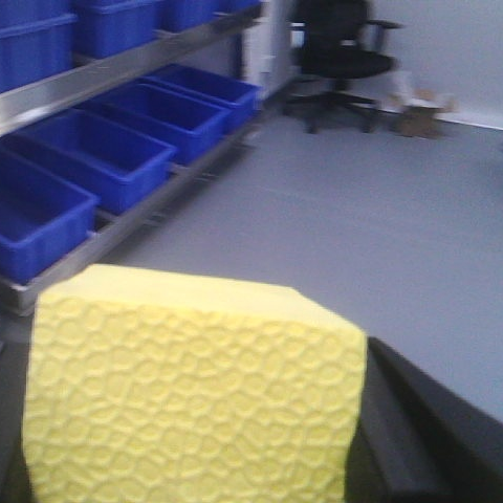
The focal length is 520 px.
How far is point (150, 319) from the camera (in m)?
0.083
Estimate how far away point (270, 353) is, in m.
0.085
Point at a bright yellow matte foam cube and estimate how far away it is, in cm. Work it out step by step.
Position in the image: (179, 388)
Edge pixels: (28, 379), (358, 413)
Size in the image = sqrt((358 - 28)^2 + (413 - 379)^2) = 332 px
True size ≈ 5.5 cm
Distance from the camera = focal length * true size / size in the image = 520 * 5.5 / 332 = 8.6 cm
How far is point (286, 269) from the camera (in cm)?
195.5
